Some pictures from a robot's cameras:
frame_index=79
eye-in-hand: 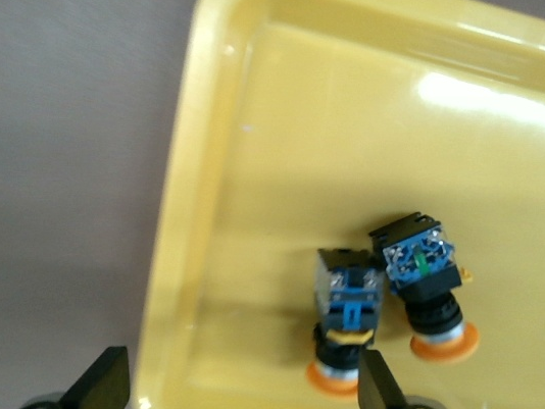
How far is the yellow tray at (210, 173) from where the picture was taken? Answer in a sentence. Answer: Along the camera's viewing axis, the yellow tray at (210, 173) is 20.9 centimeters out.
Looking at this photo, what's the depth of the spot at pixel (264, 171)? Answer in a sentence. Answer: By my estimate, the spot at pixel (264, 171) is 21.9 centimeters from the camera.
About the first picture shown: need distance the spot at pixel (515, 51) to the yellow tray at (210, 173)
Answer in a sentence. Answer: The estimated distance from the yellow tray at (210, 173) to the spot at pixel (515, 51) is 16.2 centimeters.
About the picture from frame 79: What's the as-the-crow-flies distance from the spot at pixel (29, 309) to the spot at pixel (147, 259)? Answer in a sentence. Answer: distance from the spot at pixel (29, 309) to the spot at pixel (147, 259) is roughly 7.7 centimeters
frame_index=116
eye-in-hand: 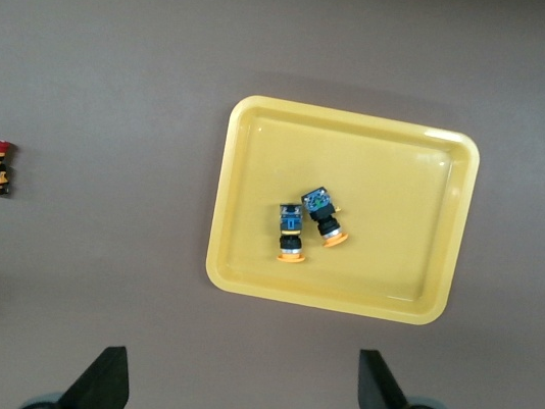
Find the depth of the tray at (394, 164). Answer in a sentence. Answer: Along the camera's viewing axis, the tray at (394, 164) is 54.7 centimeters out.
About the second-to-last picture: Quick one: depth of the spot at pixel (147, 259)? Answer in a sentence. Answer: The distance between the lens and the spot at pixel (147, 259) is 22.7 centimeters.
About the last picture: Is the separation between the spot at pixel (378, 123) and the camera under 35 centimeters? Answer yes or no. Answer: No.
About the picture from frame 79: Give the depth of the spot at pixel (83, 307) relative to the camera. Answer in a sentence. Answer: The distance from the camera to the spot at pixel (83, 307) is 23.1 centimeters.
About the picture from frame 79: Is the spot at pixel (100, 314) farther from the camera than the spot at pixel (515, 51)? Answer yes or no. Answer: Yes.
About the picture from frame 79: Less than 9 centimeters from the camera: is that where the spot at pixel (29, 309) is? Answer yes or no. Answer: No.
